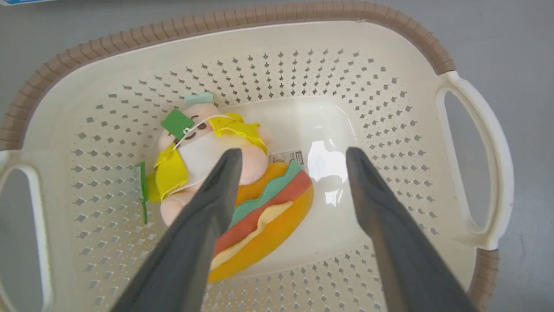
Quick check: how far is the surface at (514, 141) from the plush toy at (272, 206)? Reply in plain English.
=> roughly 32.4 cm
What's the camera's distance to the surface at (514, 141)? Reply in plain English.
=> The depth is 30.5 cm.
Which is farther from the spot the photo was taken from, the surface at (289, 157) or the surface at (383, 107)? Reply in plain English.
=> The surface at (289, 157), I'd say.
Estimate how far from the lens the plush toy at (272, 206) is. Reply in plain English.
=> I'd say 22.2 cm.
